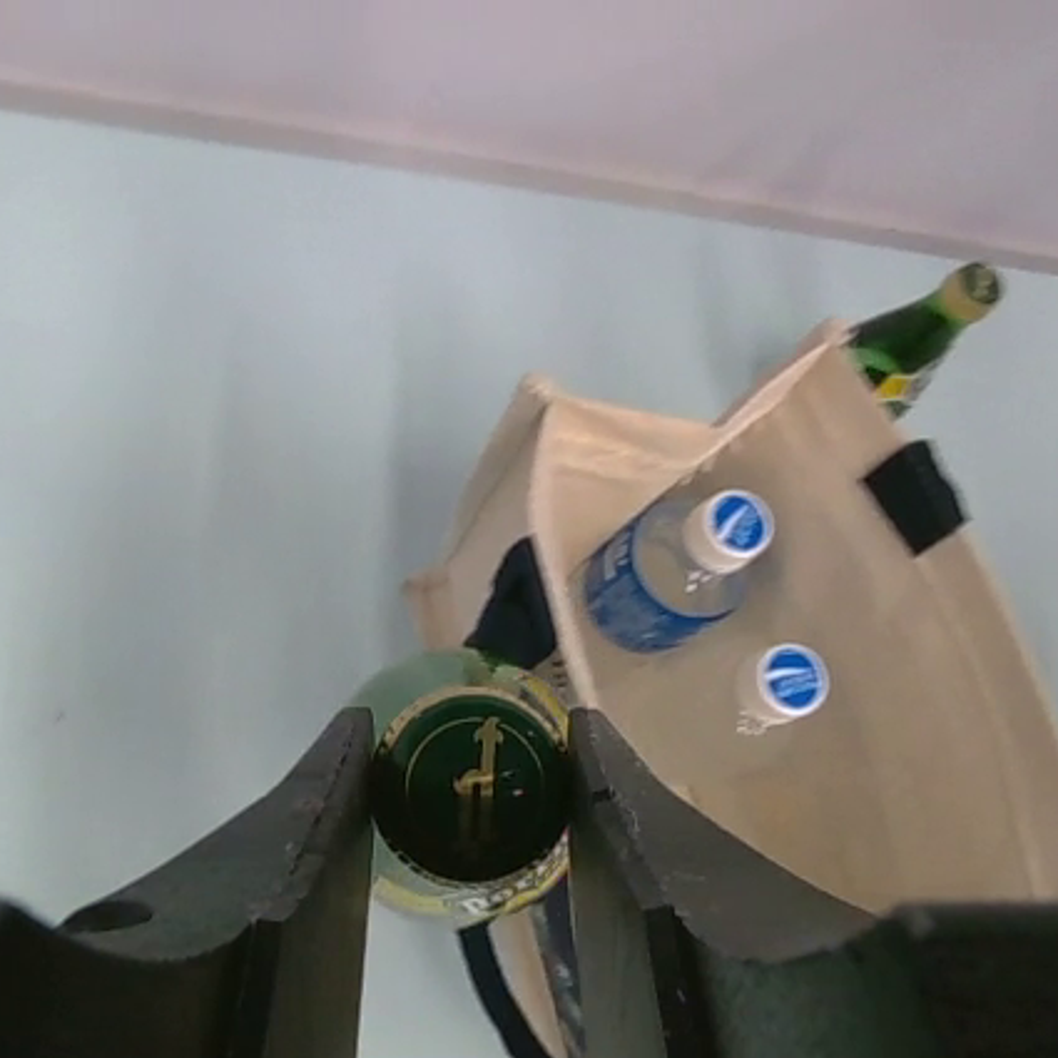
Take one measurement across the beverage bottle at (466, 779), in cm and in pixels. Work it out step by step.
True size ≈ 3.9 cm
Edges: (450, 651), (484, 918)
Size in pixels = √((484 - 450)² + (918 - 651)²) = 269 px
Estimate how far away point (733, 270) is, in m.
0.690
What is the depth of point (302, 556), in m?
0.569
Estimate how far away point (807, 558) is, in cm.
43.2
